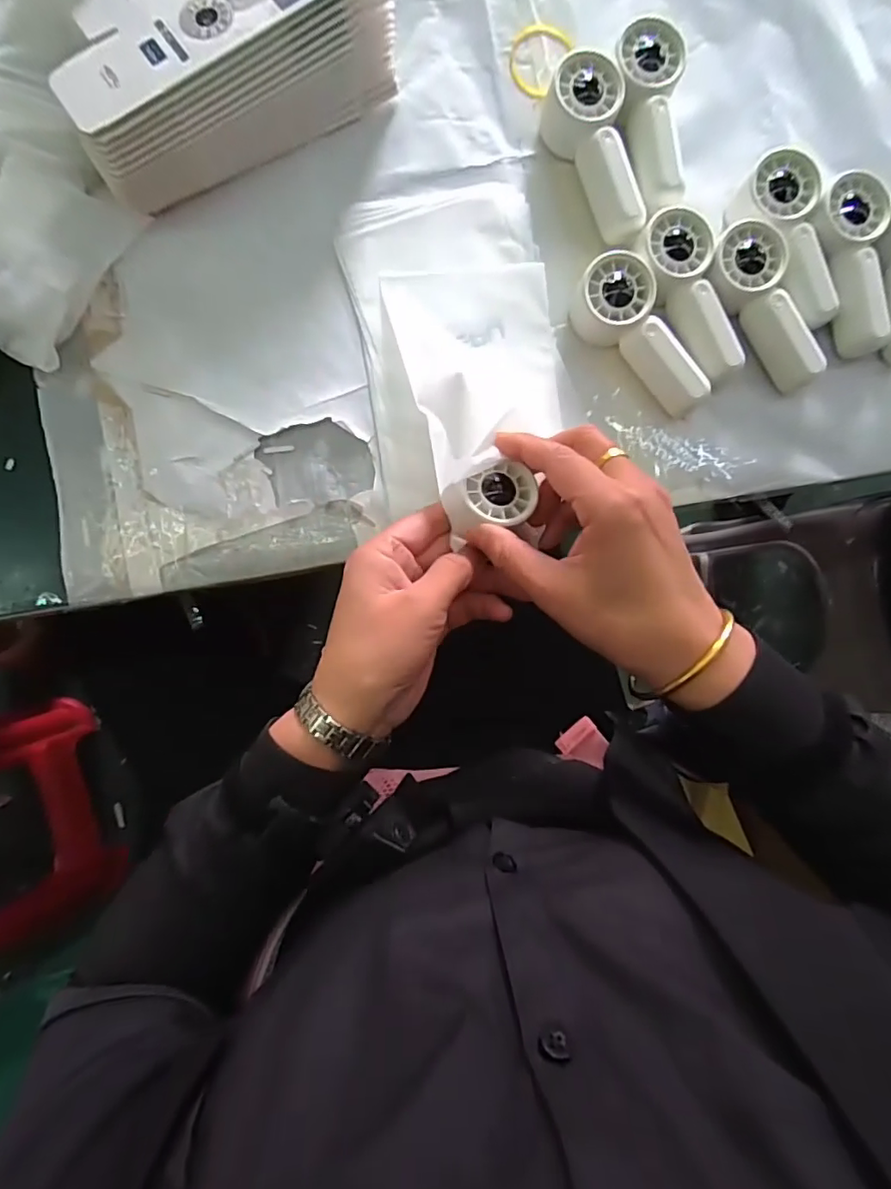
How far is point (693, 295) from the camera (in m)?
0.351
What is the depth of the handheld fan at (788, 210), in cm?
36.9
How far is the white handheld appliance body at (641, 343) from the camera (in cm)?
36.0
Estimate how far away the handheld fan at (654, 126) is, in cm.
36.8
